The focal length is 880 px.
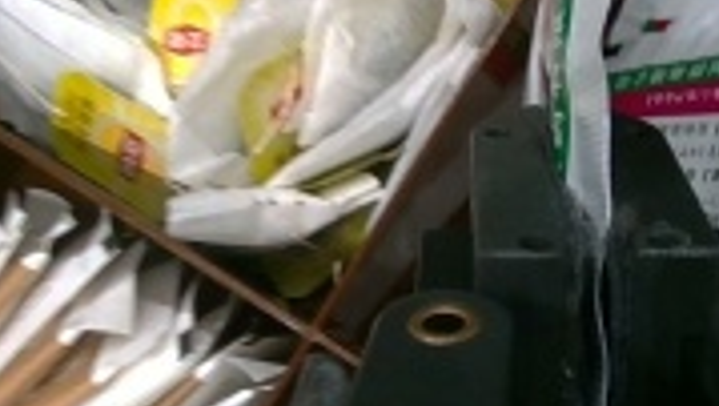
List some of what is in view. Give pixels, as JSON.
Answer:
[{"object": "thin white sachet", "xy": [584, 18]}]

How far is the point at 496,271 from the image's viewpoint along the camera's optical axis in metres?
0.077

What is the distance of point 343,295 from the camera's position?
5.69 inches

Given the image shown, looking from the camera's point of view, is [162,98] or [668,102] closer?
[668,102]

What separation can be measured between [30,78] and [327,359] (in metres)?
0.099

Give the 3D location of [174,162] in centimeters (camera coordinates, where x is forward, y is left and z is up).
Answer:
(16.7, 3.3, 0.8)

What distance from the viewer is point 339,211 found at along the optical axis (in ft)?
0.525

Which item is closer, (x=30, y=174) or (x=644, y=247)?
(x=644, y=247)

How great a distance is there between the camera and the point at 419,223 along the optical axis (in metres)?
0.153

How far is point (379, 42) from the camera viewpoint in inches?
6.53

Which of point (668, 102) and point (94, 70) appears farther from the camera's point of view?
point (94, 70)

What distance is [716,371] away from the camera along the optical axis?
0.067m

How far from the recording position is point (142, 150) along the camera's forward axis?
0.184 metres

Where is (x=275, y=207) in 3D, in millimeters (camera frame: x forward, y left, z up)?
(158, 14, 0)

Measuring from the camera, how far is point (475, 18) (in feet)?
0.498

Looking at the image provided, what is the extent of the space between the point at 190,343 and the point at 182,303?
1.7 cm

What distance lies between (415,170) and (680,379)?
0.255 feet

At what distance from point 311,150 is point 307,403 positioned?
0.044 metres
